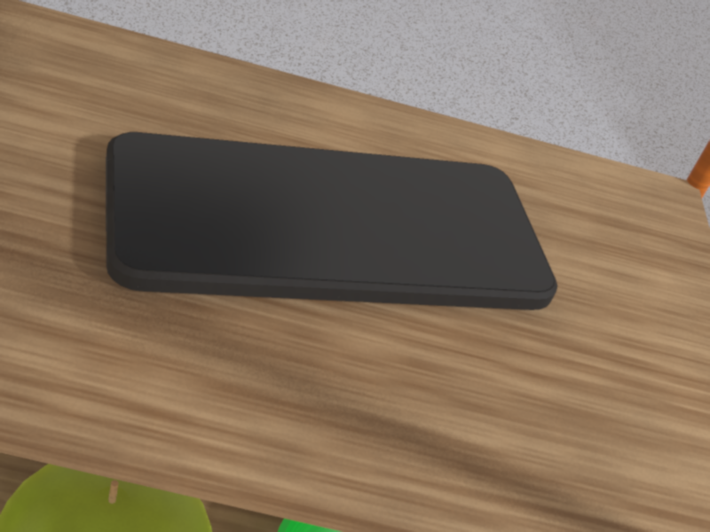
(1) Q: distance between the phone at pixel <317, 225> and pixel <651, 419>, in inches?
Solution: A string stretched from the phone at pixel <317, 225> to pixel <651, 419> would measure 4.6in.
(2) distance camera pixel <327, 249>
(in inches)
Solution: Relative to the camera, pixel <327, 249> sits at a depth of 12.3in.
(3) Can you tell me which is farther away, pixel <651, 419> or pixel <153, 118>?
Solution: Of the pair pixel <651, 419> and pixel <153, 118>, the one farther out is pixel <153, 118>.
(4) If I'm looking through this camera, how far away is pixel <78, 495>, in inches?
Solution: The camera's distance to pixel <78, 495> comes out to 13.9in.
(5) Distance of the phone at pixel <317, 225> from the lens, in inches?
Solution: Measured from the camera, the phone at pixel <317, 225> is 12.6in away.
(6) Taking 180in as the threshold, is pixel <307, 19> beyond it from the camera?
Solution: No
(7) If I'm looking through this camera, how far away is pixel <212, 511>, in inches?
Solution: In camera coordinates, pixel <212, 511> has a depth of 17.6in.
